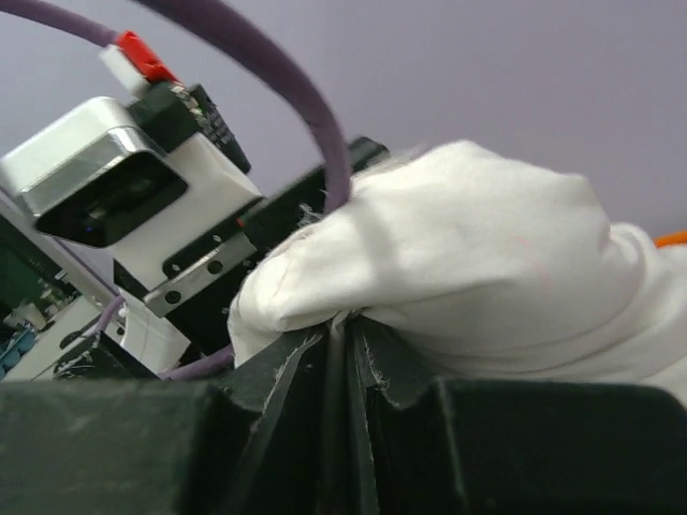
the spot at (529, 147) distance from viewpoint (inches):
25.5
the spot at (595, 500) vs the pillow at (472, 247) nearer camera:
spot at (595, 500)
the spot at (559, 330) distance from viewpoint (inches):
4.6
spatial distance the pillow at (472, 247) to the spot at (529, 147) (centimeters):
61.5
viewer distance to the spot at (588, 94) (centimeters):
59.6
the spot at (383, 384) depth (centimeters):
7.4
